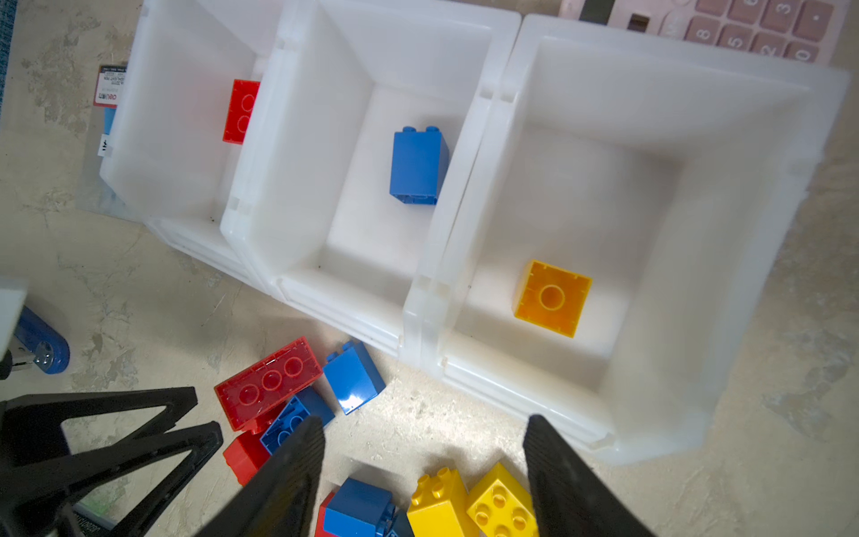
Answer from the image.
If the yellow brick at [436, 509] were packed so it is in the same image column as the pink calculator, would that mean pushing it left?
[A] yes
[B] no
B
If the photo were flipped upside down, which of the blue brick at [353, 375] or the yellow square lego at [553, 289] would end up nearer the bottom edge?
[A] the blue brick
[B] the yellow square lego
B
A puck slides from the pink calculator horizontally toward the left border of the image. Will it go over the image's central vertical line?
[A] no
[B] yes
B
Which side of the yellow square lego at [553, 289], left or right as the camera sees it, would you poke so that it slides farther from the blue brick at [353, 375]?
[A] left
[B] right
A
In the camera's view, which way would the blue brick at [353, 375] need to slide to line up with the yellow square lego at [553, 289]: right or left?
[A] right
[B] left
A
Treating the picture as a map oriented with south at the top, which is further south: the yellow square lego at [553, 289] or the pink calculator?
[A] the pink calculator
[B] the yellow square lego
A
